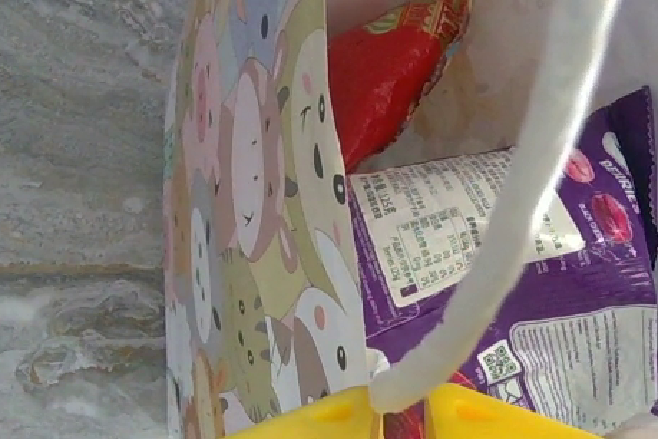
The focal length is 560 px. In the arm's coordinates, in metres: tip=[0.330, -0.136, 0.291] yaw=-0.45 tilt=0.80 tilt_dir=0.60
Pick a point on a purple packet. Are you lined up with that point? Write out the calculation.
Purple packet: pixel (572, 287)
Spot straight below the gripper: (192, 353)
Offset right in the image ≈ 0.075 m
Offset up in the image ≈ 0.025 m
Image right, in the arm's axes = (cos(yaw), sin(yaw)) = (cos(-0.45), sin(-0.45)) = (0.900, -0.435)
Image up, in the arm's axes = (-sin(yaw), cos(yaw)) = (0.435, 0.900)
Move = offset right × image right + offset up × image up = 0.075 × (0.900, -0.435) + 0.025 × (0.435, 0.900) = (0.078, -0.010) m
Target = tip + move = (0.330, -0.136) + (0.078, -0.010) = (0.408, -0.146) m
Length of the move = √(0.078² + (-0.010)²) = 0.079 m
Lined up (within 0.02 m)? 0.079 ≥ 0.02, so no
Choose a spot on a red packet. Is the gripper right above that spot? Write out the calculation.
Red packet: pixel (386, 71)
Spot straight below the gripper: (192, 353)
Offset right in the image ≈ 0.039 m
Offset up in the image ≈ 0.108 m
Image right, in the arm's axes = (cos(yaw), sin(yaw)) = (cos(-0.45), sin(-0.45)) = (0.900, -0.435)
Image up, in the arm's axes = (-sin(yaw), cos(yaw)) = (0.435, 0.900)
Move = offset right × image right + offset up × image up = 0.039 × (0.900, -0.435) + 0.108 × (0.435, 0.900) = (0.082, 0.080) m
Target = tip + move = (0.330, -0.136) + (0.082, 0.080) = (0.412, -0.056) m
Length of the move = √(0.082² + 0.080²) = 0.115 m
Lined up (within 0.02 m)? 0.115 ≥ 0.02, so no
